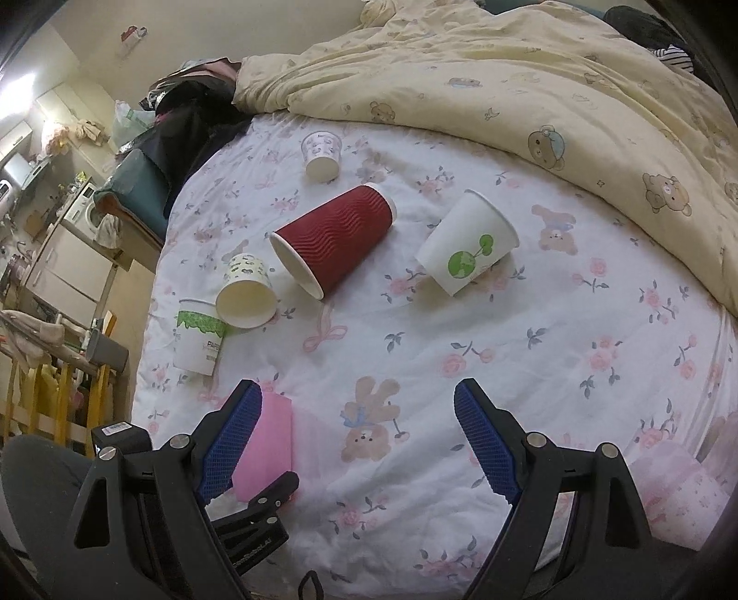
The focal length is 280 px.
Depth-wise, which is further back, pixel 170,198 or pixel 306,426? Pixel 170,198
Measured from the camera, is pixel 337,313 farther than the pink cup at pixel 272,443? Yes
Need depth of pixel 540,342 from the camera. 20.2 centimetres
Give me the direct distance from pixel 540,342 to the pink cup at pixel 272,443. 24.4 centimetres
Estimate, in the real 3D scene, the distance from pixel 401,431 to pixel 337,313. 13.8 centimetres
What's the depth to pixel 401,431? 21.7 centimetres
Give me the depth of pixel 415,400. 22.7 centimetres
How much distance separates the camera from pixel 318,490? 20.9 centimetres
